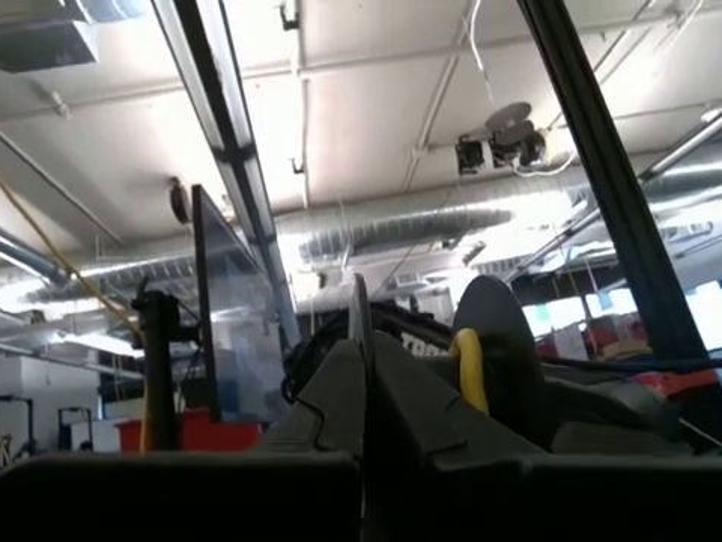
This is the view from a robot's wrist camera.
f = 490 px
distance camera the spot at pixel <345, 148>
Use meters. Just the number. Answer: 3.646
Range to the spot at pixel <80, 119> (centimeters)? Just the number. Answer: 287.6
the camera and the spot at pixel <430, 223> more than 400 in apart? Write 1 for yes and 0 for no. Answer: 0
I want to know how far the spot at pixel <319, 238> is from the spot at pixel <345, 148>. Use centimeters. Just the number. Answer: 91.5
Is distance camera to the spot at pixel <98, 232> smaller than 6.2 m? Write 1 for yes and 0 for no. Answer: 1
